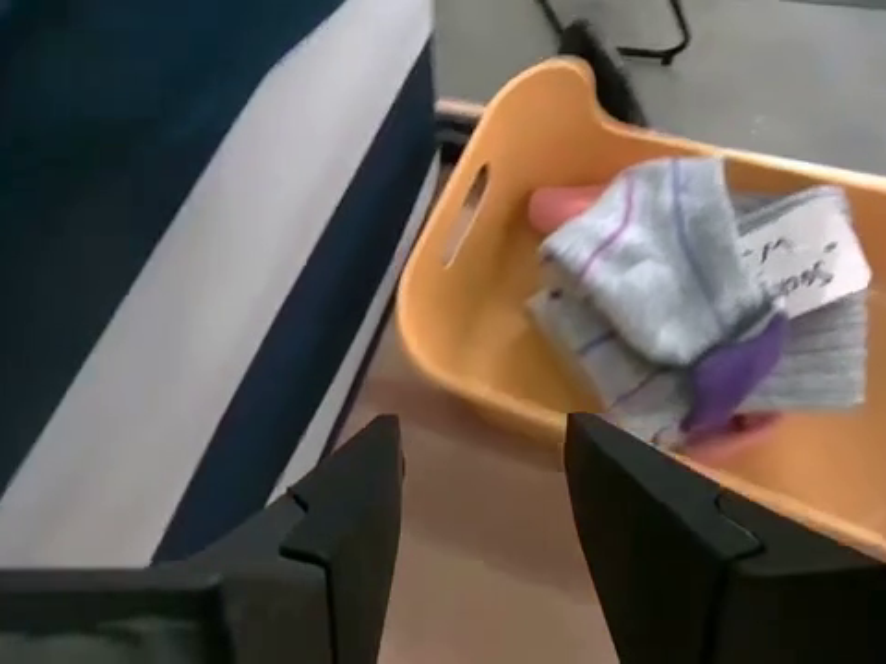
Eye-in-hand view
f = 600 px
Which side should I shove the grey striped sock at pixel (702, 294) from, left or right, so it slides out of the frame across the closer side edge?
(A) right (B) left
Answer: B
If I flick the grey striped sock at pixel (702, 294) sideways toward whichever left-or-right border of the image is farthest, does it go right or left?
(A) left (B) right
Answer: A
